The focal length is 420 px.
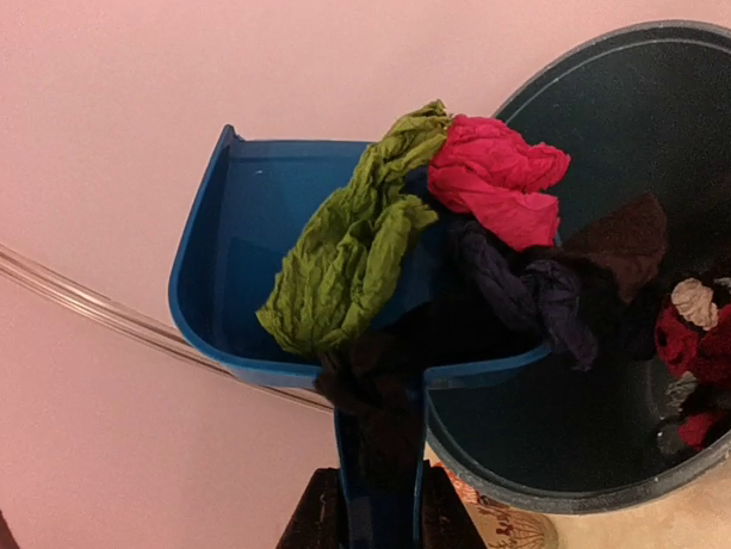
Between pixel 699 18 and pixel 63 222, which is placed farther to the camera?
pixel 63 222

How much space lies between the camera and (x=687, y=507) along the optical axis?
0.247m

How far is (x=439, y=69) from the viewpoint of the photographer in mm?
335

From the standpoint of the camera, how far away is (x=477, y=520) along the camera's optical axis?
30.5 centimetres

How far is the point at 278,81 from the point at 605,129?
0.887 feet

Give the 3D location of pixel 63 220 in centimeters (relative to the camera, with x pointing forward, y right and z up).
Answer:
(44.3, -38.8, 7.0)

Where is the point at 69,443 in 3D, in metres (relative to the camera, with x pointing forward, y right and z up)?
(0.409, -0.372, -0.210)

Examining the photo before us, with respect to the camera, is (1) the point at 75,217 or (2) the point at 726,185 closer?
(2) the point at 726,185

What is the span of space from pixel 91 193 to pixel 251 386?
1.230ft

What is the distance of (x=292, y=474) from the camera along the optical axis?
57.3 centimetres

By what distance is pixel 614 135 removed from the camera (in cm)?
23.3

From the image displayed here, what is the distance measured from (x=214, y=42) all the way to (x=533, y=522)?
53.8 cm

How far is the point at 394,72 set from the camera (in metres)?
0.338

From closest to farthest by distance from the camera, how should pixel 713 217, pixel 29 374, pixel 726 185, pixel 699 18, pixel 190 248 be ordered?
pixel 190 248 < pixel 726 185 < pixel 713 217 < pixel 699 18 < pixel 29 374

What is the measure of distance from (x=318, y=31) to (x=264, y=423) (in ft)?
1.749

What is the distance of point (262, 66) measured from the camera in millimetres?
334

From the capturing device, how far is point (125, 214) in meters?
0.441

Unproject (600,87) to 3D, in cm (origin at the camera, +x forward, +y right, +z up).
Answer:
(21.1, 14.2, 11.4)

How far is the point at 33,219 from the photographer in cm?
43.8

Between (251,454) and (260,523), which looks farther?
(251,454)

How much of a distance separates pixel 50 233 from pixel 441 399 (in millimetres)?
537

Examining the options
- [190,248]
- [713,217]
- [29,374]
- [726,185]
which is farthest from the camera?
[29,374]

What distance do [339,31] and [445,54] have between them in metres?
0.093
